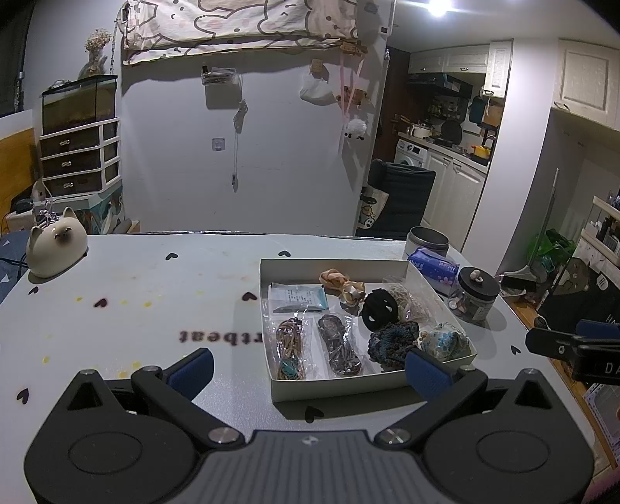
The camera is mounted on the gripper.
How far from the camera would you say the light blue patterned scrunchie at x=444, y=340 is (centimetres)? Answer in a sentence.
It's 37.9 cm away.
Determine the distance from the white shallow box at x=333, y=384 to the blue tissue pack at x=434, y=269. Give it in centimetres. Tell me briefly.
Roughly 38.2 cm in a straight line.
Depth to the blue tissue pack at x=434, y=269, please. Give it in centimetres. Answer in a sentence.
I'd estimate 59.3 cm.
the black scrunchie at x=380, y=308 vs the white shallow box at x=333, y=384, which is further away
Answer in a sentence.
The farther one is the black scrunchie.
What's the camera depth reading for the dark blue knitted scrunchie at x=392, y=343 (centimetres)? Tell me briefly.
Roughly 39.6 cm from the viewpoint.
Say which is more distant from the camera: the point at x=367, y=387 or the point at x=494, y=357. Tell me briefly.
Farther: the point at x=494, y=357
How far do you reckon the light blue patterned scrunchie at x=444, y=340 is from the point at x=169, y=212 (centimetres)? Tell me briefly.
Looks like 128.4 cm.
In terms of distance to the camera, which is greater: the tan satin scrunchie at x=341, y=285 or the point at x=188, y=332? Answer in a sentence.
I think the tan satin scrunchie at x=341, y=285.
